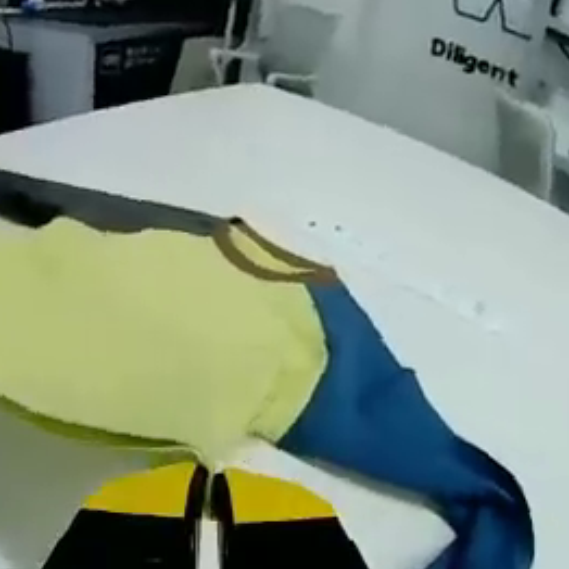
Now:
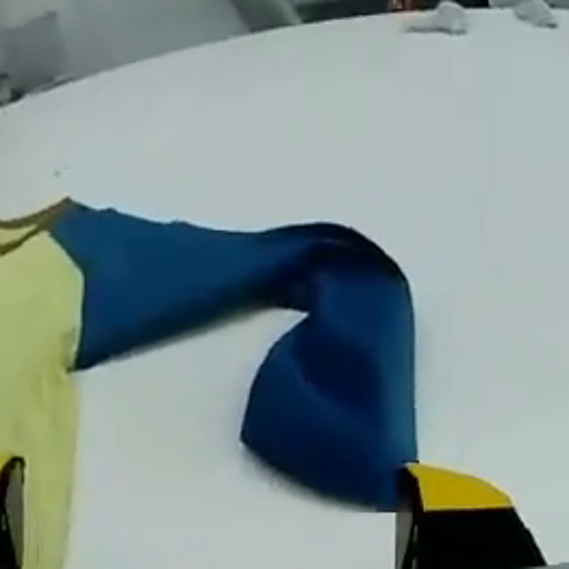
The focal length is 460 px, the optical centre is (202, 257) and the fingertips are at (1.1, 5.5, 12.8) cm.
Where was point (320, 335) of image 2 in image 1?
[462, 568]
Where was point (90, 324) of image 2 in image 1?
[308, 414]
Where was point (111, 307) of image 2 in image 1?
[335, 419]
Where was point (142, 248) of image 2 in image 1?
[375, 375]
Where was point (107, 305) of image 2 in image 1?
[328, 406]
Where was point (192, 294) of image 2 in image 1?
[398, 461]
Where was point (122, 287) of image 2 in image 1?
[347, 400]
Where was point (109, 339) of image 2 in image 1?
[310, 439]
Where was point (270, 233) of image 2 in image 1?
[466, 446]
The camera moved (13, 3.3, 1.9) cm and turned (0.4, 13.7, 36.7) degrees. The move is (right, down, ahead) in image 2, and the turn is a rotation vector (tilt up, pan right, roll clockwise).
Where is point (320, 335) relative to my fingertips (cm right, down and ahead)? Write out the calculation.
Match in image 1: (462, 568)
Lens distortion: too large to triangulate
Depth ≈ 21.3 cm
Right of the camera ≈ 5.7 cm
Down from the camera ≈ 3.7 cm
From the fingertips = (right, down, depth) − fingertips = (5.7, 3.7, 21.3) − (1.1, 5.5, 12.8) = (4.6, -1.8, 8.5) cm
Between the fingers? no
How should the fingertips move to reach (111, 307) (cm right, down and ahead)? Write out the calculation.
Match in image 1: (335, 419)
Lens distortion: too large to triangulate
Depth ≈ 29.5 cm
Right of the camera = (x − centre x) × depth / focal length = (111 − 202) × 29.5 / 460 = -5.8 cm
Down from the camera = (y − centre y) × depth / focal length = (307 − 257) × 29.5 / 460 = 3.2 cm
From the fingertips = (right, down, depth) − fingertips = (-5.8, 3.2, 29.5) − (1.1, 5.5, 12.8) = (-6.9, -2.3, 16.7) cm
Between the fingers? no
